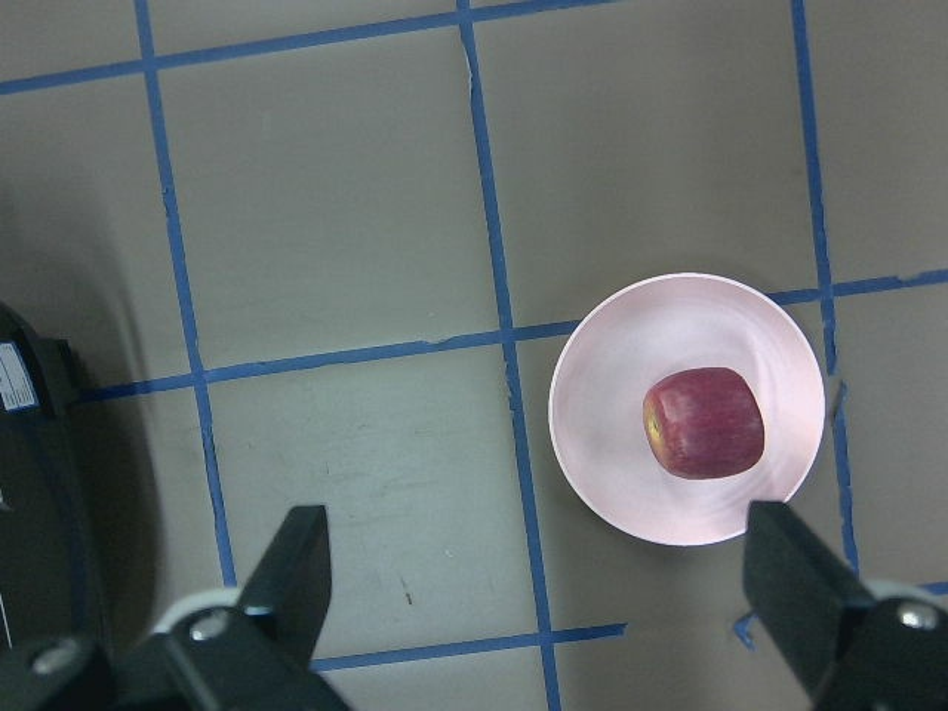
Is the gripper's right side, from the camera's view, the side facing the apple? yes
Turn this photo upside down. Is the apple then to the left or right of the gripper? left
